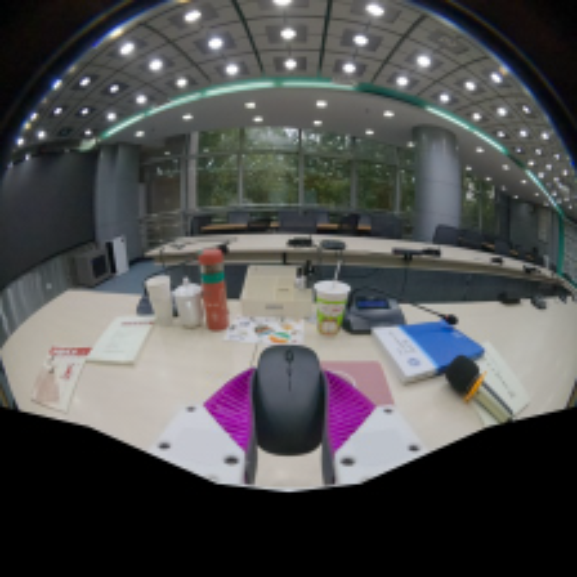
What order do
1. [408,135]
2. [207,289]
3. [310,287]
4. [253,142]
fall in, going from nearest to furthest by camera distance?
[207,289], [310,287], [408,135], [253,142]

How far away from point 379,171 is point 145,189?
19.490 feet

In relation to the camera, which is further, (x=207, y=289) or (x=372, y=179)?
(x=372, y=179)

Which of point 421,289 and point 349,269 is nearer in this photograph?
point 349,269

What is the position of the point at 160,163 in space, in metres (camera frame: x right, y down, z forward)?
(-3.160, -3.068, 4.251)

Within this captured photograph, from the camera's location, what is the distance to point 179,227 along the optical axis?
15.958 feet

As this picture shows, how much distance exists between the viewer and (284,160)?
464.0cm

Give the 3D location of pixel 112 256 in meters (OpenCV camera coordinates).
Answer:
(-3.492, -0.622, 3.377)

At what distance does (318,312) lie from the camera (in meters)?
0.58

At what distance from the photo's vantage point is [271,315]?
27.36 inches

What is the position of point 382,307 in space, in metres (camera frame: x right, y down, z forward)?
(0.293, 0.063, 0.663)

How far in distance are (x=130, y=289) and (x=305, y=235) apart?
2.73 m

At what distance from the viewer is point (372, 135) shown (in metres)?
4.03

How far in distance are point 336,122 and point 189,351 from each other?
4.87 metres

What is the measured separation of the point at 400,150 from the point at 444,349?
601.0 cm

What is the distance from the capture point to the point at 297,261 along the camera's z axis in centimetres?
174.1

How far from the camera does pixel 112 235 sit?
3.49 m

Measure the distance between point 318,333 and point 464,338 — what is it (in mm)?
444

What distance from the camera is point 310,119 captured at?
3.60m

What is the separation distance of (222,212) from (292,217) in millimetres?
2765

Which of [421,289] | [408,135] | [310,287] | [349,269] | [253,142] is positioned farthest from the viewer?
[253,142]

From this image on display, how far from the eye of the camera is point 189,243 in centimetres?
214.3

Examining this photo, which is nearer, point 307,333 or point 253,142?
point 307,333
